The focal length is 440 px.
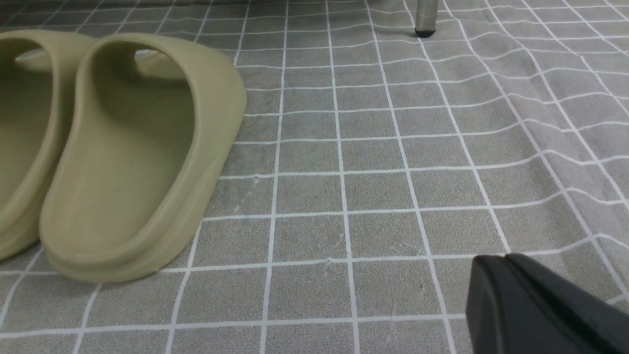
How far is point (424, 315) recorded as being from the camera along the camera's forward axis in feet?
0.802

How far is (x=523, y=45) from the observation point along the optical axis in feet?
1.492

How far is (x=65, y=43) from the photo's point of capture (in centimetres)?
34.1

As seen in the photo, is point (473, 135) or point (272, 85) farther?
point (272, 85)

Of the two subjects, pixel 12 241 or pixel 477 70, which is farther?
pixel 477 70

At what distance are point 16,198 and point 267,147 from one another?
171 mm

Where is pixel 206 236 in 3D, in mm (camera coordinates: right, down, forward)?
(-71, 36, 291)

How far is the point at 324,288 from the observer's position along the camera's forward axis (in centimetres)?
25.9

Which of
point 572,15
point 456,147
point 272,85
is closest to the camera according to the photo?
point 456,147

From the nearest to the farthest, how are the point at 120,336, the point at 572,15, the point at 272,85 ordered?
the point at 120,336 → the point at 272,85 → the point at 572,15

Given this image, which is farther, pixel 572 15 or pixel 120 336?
pixel 572 15

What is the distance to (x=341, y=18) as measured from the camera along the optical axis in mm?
519

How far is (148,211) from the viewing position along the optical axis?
0.288 metres

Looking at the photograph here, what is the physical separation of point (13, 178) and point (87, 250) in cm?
10.7

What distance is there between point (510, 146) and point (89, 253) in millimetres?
300

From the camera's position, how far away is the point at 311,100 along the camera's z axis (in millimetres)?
400

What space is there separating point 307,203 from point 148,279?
0.367 feet

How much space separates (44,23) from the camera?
53.7 cm

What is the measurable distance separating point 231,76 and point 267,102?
0.040 meters

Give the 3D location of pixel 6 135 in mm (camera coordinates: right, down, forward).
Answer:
(-241, -35, 348)

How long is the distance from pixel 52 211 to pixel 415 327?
8.75 inches

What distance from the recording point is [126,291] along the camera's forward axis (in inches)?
10.34

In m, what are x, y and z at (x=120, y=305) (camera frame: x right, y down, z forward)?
(-0.111, 0.071, 0.256)
